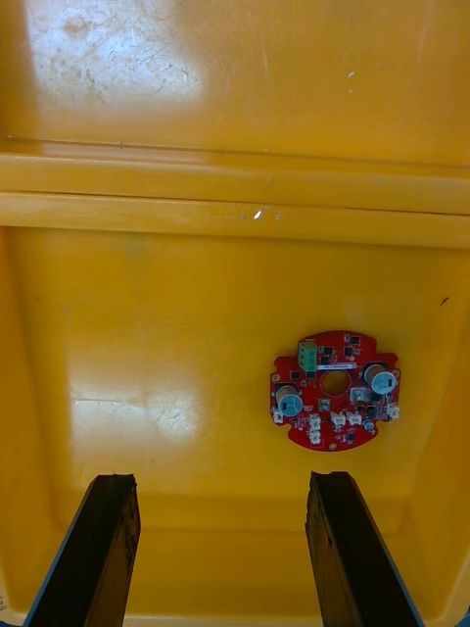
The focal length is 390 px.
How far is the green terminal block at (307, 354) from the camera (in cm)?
26.5
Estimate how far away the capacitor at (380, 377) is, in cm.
26.0
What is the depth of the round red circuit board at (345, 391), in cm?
27.2
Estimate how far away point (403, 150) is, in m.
0.219
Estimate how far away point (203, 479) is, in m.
0.308
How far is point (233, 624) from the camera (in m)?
0.276
